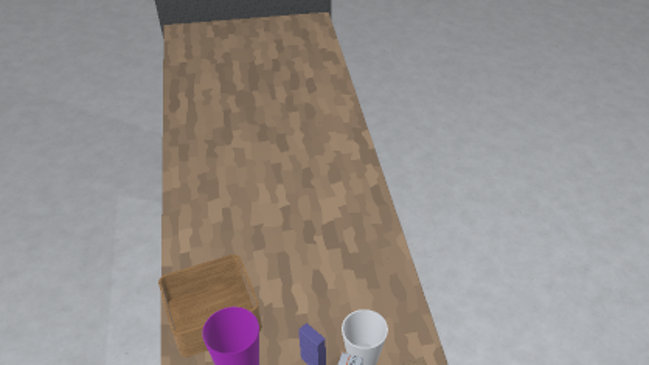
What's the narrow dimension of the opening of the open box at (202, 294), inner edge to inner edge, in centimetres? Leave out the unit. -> 13.6
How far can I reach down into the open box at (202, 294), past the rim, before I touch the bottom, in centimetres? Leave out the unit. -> 7.3
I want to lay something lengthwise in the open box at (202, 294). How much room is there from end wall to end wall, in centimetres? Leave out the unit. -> 15.2
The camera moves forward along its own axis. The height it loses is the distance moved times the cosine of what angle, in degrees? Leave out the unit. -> 47
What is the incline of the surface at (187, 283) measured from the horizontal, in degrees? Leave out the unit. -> 90
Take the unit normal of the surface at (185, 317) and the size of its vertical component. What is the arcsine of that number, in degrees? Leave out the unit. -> 90
